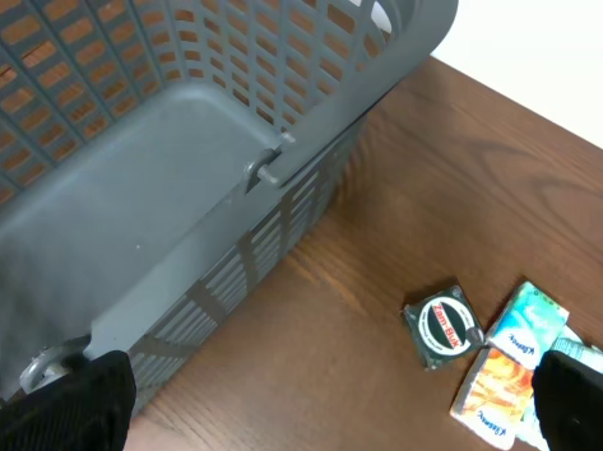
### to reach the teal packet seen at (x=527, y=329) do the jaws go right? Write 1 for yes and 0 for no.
1

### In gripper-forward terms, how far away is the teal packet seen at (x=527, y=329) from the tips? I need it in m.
0.245

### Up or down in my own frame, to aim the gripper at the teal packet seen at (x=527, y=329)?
down

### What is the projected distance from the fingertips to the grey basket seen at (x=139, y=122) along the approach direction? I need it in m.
0.383

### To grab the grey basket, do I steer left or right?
left

